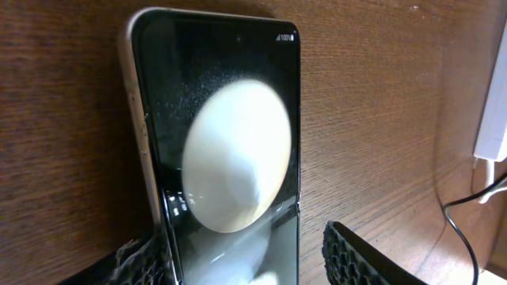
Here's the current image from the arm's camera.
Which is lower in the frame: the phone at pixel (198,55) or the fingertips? the fingertips
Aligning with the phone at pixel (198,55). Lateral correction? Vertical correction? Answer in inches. 0.6 inches left and 2.5 inches up
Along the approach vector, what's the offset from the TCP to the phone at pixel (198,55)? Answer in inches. approx. 0.3 inches
